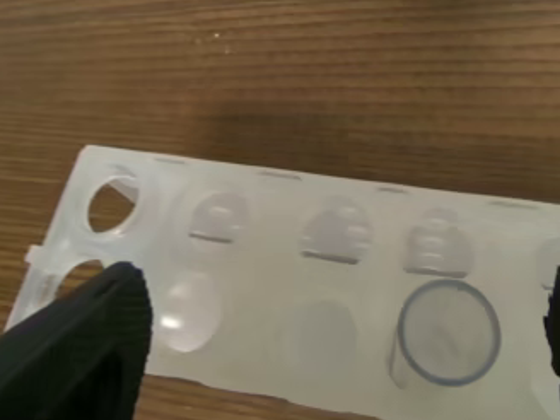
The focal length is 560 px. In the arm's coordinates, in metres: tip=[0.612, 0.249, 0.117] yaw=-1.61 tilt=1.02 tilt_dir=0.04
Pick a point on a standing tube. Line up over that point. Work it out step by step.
Standing tube: pixel (446, 332)
Spot straight below the gripper: (365, 337)
Error right in the image ≈ 0.019 m
Error up in the image ≈ 0.001 m
Image right, in the arm's axes = (cos(yaw), sin(yaw)) = (cos(-1.61), sin(-1.61)) = (-0.039, -0.999)
Image up, in the arm's axes = (-sin(yaw), cos(yaw)) = (0.999, -0.039)
Move = error right × image right + error up × image up = 0.019 × (-0.039, -0.999) + 0.001 × (0.999, -0.039) = (0.000, -0.019) m
Goal = tip + move = (0.612, 0.249) + (0.000, -0.019) = (0.612, 0.230) m
Distance to move = √(0.000² + (-0.019)²) = 0.019 m
Already lined up (within 0.02 m)? 0.019 < 0.02, so yes
